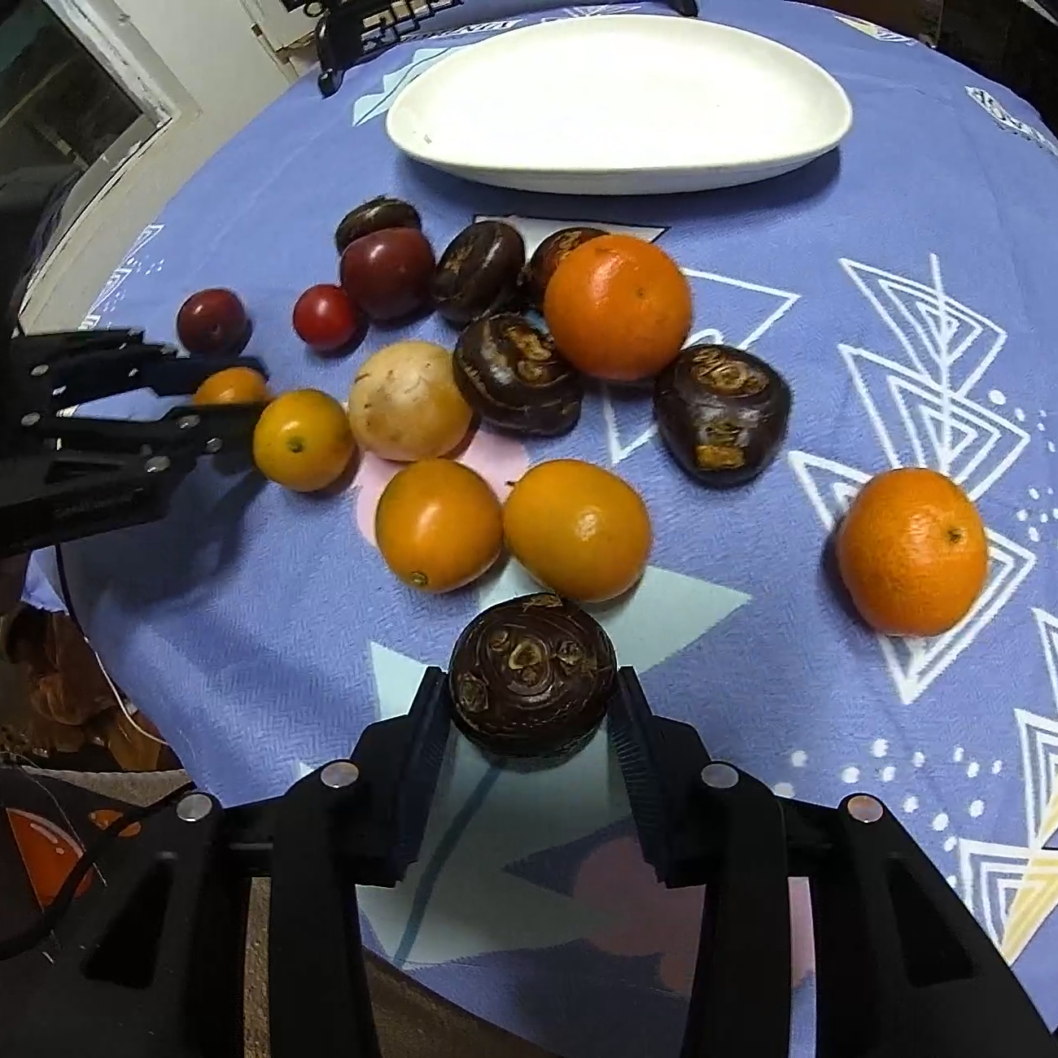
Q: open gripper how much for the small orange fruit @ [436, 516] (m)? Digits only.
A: 0.034
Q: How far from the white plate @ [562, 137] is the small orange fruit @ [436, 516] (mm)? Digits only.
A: 222
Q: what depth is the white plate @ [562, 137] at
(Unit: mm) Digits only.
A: 194
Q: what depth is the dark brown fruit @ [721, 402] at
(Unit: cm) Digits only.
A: 12.8
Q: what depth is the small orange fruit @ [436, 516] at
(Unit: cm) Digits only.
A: 12.5
